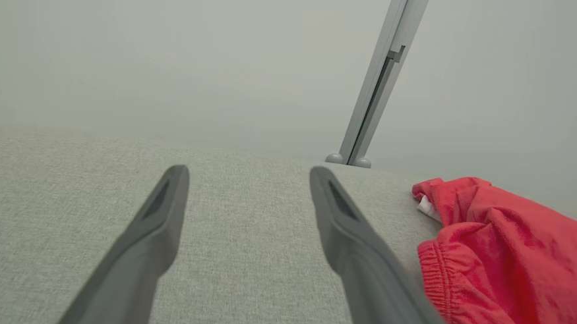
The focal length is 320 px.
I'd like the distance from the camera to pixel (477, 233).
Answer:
26.2 cm.
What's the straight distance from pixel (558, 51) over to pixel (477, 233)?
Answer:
66.6 cm.
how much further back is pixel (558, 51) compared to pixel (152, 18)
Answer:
10.1 cm.
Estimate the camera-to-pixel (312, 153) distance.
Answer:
76.6 cm.
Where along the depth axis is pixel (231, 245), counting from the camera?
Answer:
26.7 cm.
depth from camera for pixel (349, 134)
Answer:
75.3 cm.
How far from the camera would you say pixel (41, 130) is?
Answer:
38.1 cm.
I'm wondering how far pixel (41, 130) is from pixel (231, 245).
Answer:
31.0 cm.
